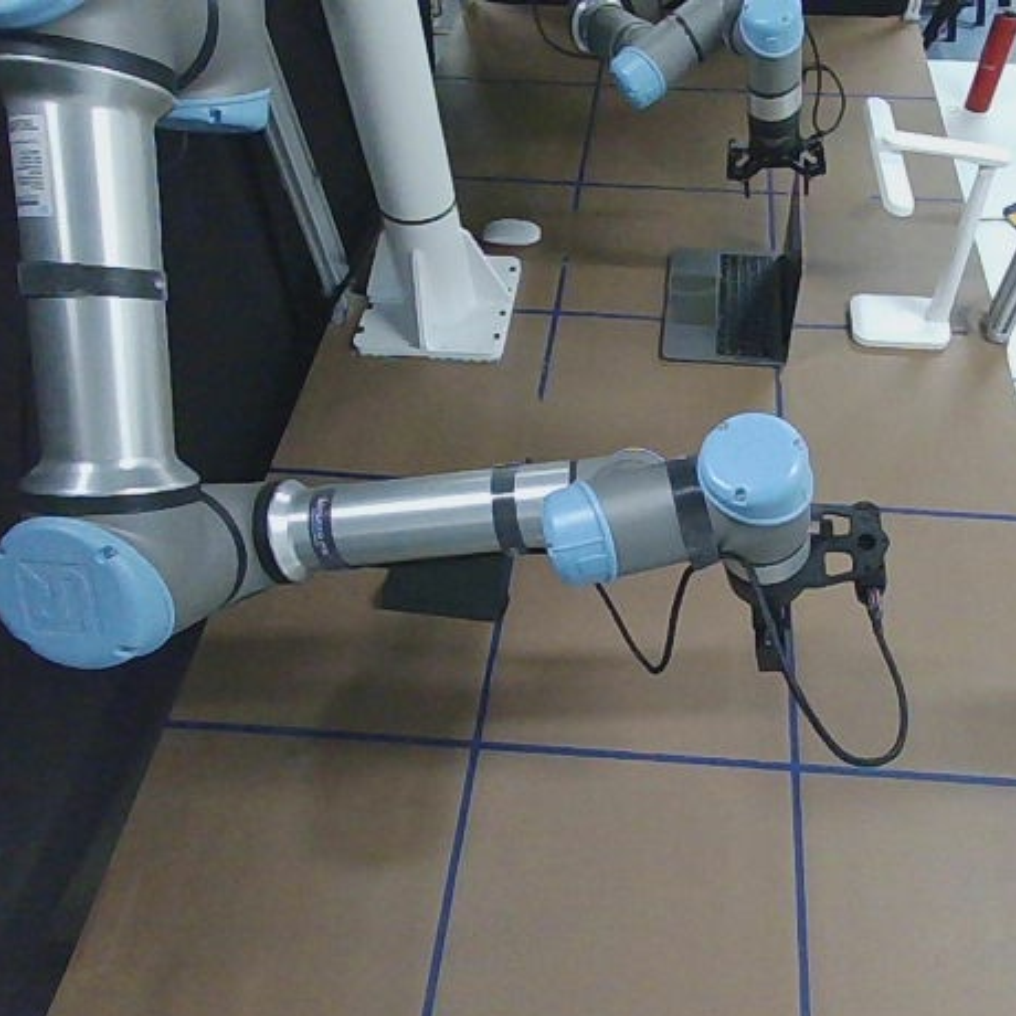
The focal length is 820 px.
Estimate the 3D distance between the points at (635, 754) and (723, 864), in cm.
16.5
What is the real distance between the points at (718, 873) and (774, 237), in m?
1.194
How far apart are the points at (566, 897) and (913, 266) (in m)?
1.272
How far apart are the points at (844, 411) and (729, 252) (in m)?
0.431
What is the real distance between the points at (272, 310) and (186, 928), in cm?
100.8
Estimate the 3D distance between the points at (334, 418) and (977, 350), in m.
1.102
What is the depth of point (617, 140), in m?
1.807
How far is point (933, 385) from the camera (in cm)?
138.2
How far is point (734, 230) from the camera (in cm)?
162.2
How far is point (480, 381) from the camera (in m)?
1.384
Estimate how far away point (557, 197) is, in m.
1.687
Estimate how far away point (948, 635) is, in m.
1.114
